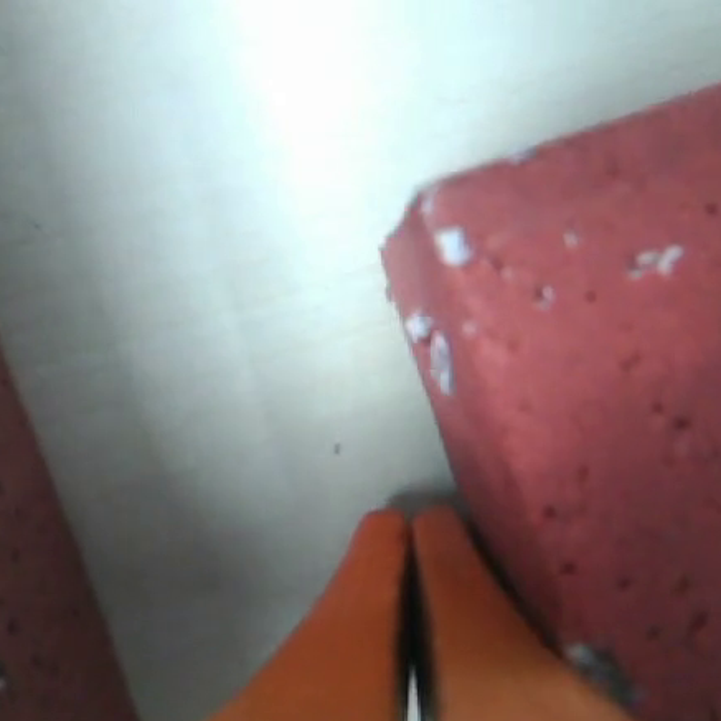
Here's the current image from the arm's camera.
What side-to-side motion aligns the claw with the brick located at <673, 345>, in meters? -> 0.023 m to the right
